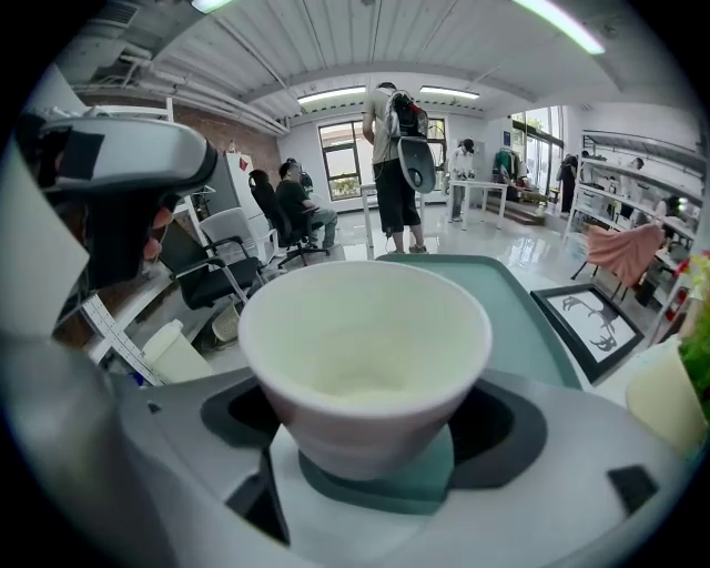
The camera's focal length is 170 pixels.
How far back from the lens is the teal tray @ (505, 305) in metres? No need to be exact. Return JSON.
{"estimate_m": 0.2}
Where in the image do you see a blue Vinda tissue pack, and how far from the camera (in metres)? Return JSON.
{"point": null, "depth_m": null}
